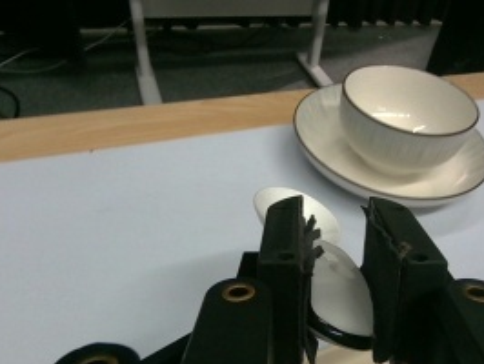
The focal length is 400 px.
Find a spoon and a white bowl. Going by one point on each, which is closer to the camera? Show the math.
Spoon: pixel (339, 319), depth ≈ 9.2 cm
White bowl: pixel (410, 115), depth ≈ 37.3 cm
Compare the depths: 9.2 < 37.3
Answer: spoon
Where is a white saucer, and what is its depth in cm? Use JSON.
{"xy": [430, 188], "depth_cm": 34.1}
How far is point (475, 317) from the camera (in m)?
0.067
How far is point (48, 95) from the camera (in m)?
1.497
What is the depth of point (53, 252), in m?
0.261
